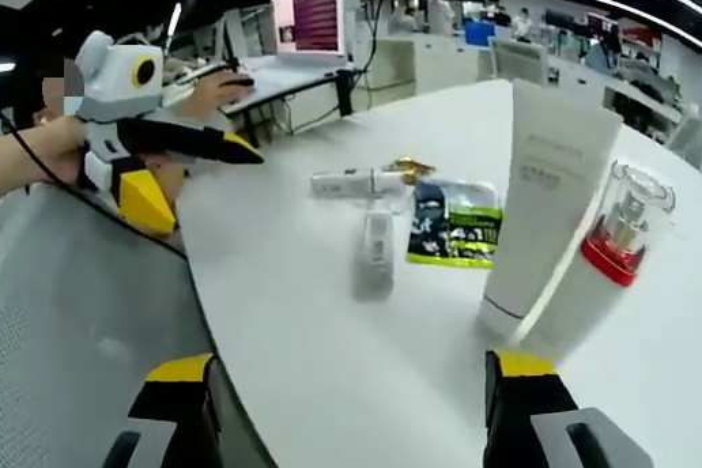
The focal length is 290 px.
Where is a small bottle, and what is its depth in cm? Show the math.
Pixel: (354, 182)
Endpoints: (312, 185), (403, 181)
Size in pixels = √((403 − 312)² + (185 − 181)²) = 91 px
Real size ≈ 12.1 cm
Depth = focal length × real size / size in pixels = 290 × 12.1 / 91 = 38.6 cm
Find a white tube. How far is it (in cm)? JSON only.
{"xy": [563, 135], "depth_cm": 11.0}
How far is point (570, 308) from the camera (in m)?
0.13
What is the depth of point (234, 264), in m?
0.31
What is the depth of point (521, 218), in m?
0.15
